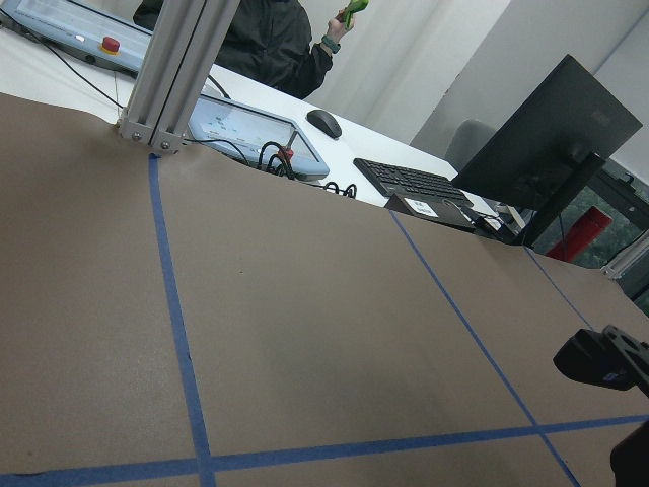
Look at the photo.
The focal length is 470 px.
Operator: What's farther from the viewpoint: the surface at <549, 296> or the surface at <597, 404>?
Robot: the surface at <549, 296>
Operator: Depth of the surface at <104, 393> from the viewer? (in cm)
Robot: 29.9 centimeters
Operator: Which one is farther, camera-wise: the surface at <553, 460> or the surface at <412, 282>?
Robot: the surface at <412, 282>
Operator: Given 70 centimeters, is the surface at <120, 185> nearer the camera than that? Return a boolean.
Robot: true
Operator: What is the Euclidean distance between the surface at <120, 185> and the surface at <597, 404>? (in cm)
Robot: 66.8 centimeters
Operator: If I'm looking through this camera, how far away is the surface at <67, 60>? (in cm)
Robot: 82.8 centimeters
